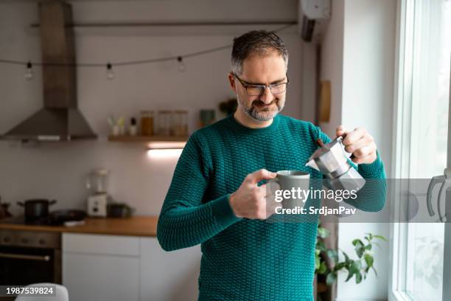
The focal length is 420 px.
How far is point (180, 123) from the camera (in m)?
3.57
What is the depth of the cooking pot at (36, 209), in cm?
342.0
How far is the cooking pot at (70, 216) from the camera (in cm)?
331.8
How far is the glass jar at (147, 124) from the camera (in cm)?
350.6
